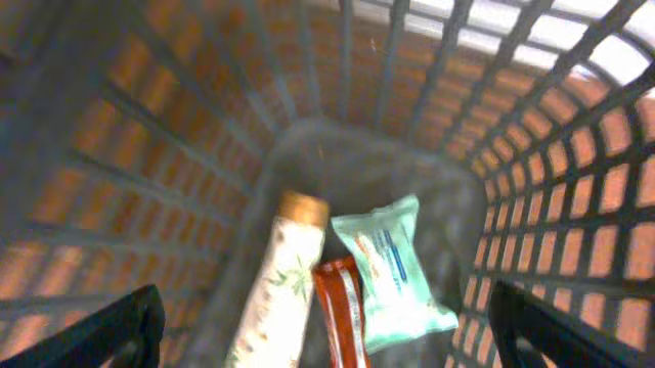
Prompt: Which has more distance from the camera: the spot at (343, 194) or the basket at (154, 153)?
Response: spot at (343, 194)

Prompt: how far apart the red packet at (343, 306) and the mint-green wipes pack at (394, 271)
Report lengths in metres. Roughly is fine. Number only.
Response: 0.06

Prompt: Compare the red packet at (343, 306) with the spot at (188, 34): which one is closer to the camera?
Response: spot at (188, 34)

